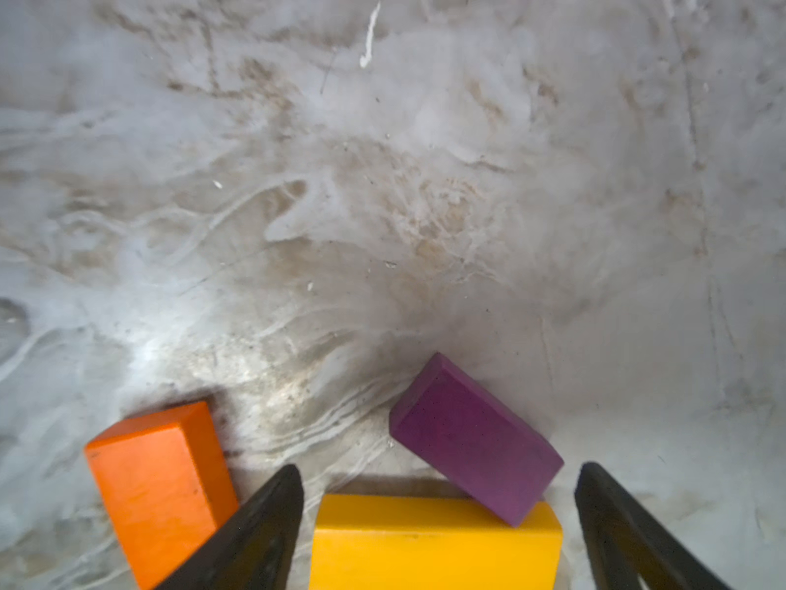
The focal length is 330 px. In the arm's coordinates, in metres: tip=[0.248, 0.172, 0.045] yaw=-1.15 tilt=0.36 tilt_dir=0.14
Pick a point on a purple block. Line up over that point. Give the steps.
Purple block: pixel (474, 438)
Spot straight below the gripper: (438, 448)
Offset right in the picture: about 0.012 m
Offset up in the picture: about 0.002 m
Picture right, in the arm's axes = (cos(yaw), sin(yaw)) = (cos(-1.15), sin(-1.15)) = (0.408, -0.913)
Picture up, in the arm's axes = (-sin(yaw), cos(yaw)) = (0.913, 0.408)
Move = offset right * picture right + offset up * picture up = 0.012 * (0.408, -0.913) + 0.002 * (0.913, 0.408) = (0.007, -0.010) m
Goal = tip + move = (0.248, 0.172) + (0.007, -0.010) = (0.255, 0.162) m
Length of the move = sqrt(0.007^2 + (-0.010)^2) = 0.012 m
Lined up already (within 0.02 m)? 0.012 < 0.02, so yes
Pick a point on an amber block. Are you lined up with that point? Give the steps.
Amber block: pixel (437, 542)
Spot straight below the gripper: (438, 448)
Offset right in the picture: about 0.000 m
Offset up in the picture: about -0.034 m
Picture right, in the arm's axes = (cos(yaw), sin(yaw)) = (cos(-1.15), sin(-1.15)) = (0.408, -0.913)
Picture up, in the arm's axes = (-sin(yaw), cos(yaw)) = (0.913, 0.408)
Move = offset right * picture right + offset up * picture up = 0.000 * (0.408, -0.913) + (-0.034) * (0.913, 0.408) = (-0.031, -0.014) m
Goal = tip + move = (0.248, 0.172) + (-0.031, -0.014) = (0.217, 0.158) m
Length of the move = sqrt((-0.031)^2 + (-0.014)^2) = 0.034 m
Lined up (within 0.02 m)? 0.034 >= 0.02, so no
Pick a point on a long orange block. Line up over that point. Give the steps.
Long orange block: pixel (159, 485)
Spot straight below the gripper: (438, 448)
Offset right in the picture: about -0.086 m
Offset up in the picture: about -0.006 m
Picture right, in the arm's axes = (cos(yaw), sin(yaw)) = (cos(-1.15), sin(-1.15)) = (0.408, -0.913)
Picture up, in the arm's axes = (-sin(yaw), cos(yaw)) = (0.913, 0.408)
Move = offset right * picture right + offset up * picture up = -0.086 * (0.408, -0.913) + (-0.006) * (0.913, 0.408) = (-0.041, 0.076) m
Goal = tip + move = (0.248, 0.172) + (-0.041, 0.076) = (0.207, 0.248) m
Length of the move = sqrt((-0.041)^2 + 0.076^2) = 0.086 m
Lined up already (within 0.02 m)? 0.086 >= 0.02, so no
